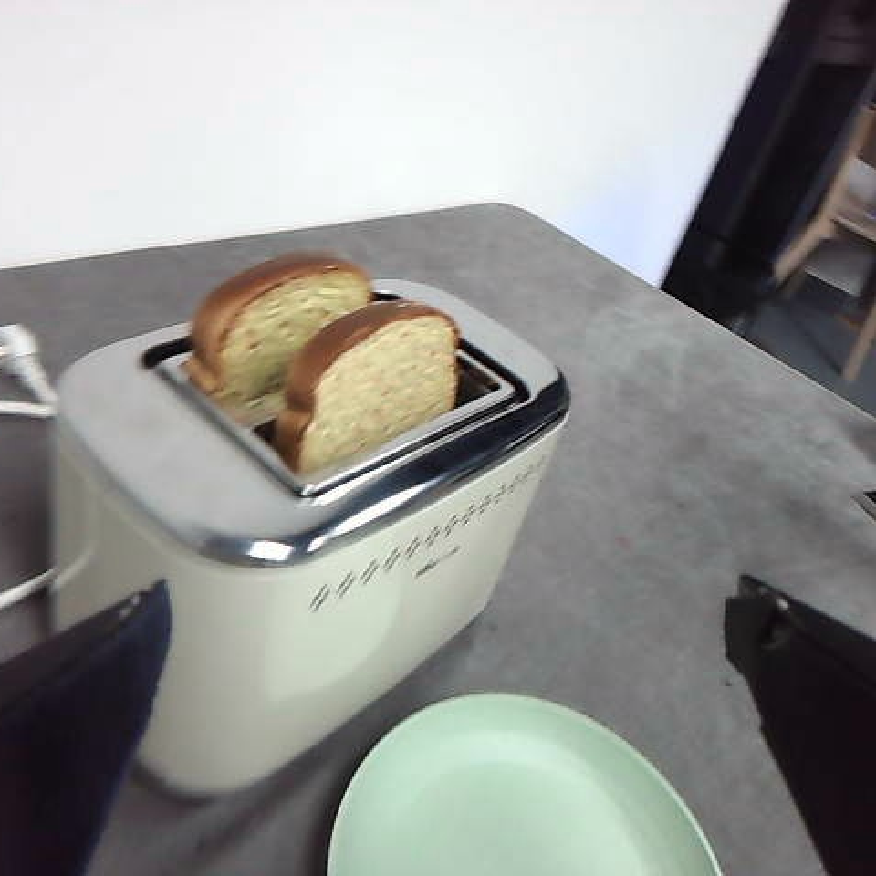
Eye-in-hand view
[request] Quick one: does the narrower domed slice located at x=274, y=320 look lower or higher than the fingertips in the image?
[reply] Higher
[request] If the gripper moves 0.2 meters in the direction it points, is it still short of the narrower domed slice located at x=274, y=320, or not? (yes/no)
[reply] Yes
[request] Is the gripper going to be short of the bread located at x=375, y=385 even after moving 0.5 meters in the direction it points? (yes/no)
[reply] No
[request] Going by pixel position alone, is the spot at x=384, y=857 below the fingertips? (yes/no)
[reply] Yes
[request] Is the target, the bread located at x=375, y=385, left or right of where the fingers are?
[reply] left
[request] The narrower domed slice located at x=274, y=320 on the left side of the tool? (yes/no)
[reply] Yes
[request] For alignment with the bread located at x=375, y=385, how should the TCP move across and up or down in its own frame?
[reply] Left: 0.036 meters, down: 0.039 meters
